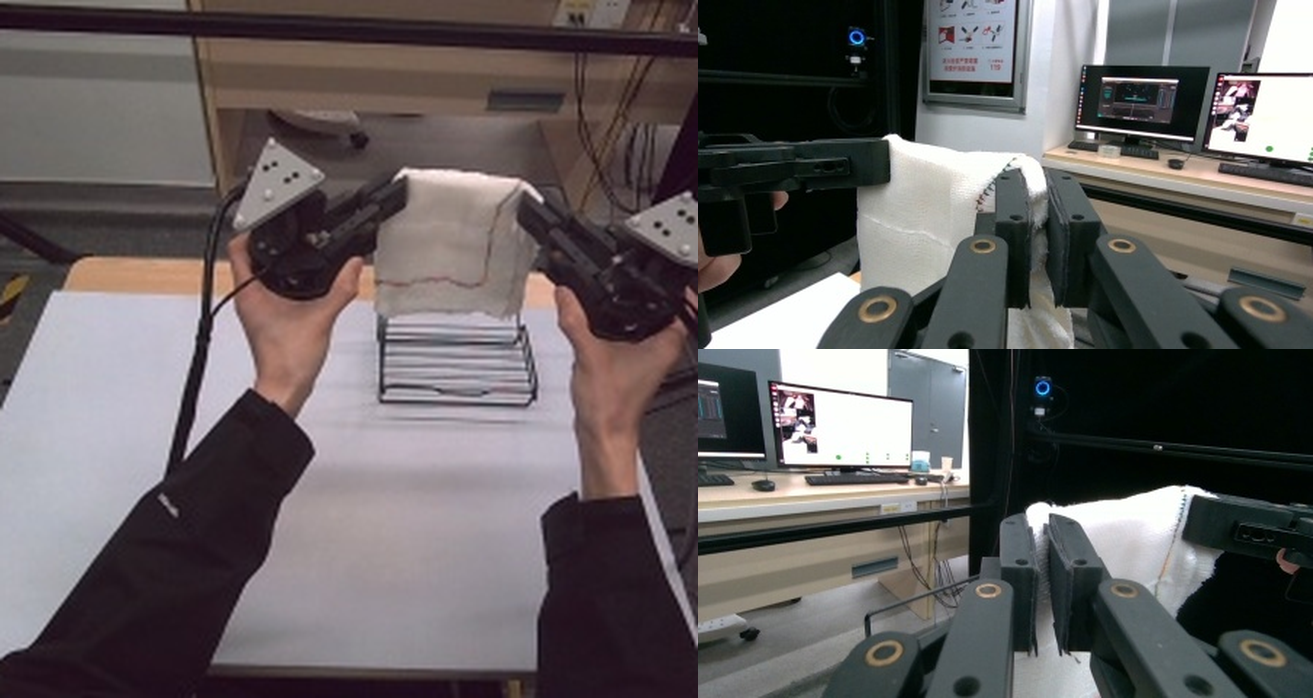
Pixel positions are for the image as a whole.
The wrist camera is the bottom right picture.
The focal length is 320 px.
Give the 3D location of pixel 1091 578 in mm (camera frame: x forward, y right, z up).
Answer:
(78, 21, -13)

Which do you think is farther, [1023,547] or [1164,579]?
[1164,579]

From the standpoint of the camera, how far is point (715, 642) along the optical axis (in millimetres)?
1405

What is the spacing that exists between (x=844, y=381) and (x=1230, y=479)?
405.3cm

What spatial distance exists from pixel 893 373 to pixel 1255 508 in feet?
15.58

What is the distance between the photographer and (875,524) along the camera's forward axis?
103.3cm

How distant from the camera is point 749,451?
1.32m

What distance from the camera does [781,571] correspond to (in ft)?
3.88

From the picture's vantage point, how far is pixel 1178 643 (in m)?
0.05

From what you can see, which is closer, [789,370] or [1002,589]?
[1002,589]

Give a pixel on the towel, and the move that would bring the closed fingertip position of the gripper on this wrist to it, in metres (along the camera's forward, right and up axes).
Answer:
[1124,538], offset (0.018, 0.040, 0.001)

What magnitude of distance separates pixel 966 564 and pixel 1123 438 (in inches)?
48.02

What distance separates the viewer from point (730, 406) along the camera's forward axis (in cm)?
124.8

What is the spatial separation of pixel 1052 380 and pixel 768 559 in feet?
4.28

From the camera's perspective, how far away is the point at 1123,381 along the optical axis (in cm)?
110.4

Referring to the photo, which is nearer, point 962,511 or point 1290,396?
point 1290,396

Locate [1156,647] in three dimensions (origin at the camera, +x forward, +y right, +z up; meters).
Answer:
(0.053, 0.026, -0.021)

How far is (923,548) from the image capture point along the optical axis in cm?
158.8
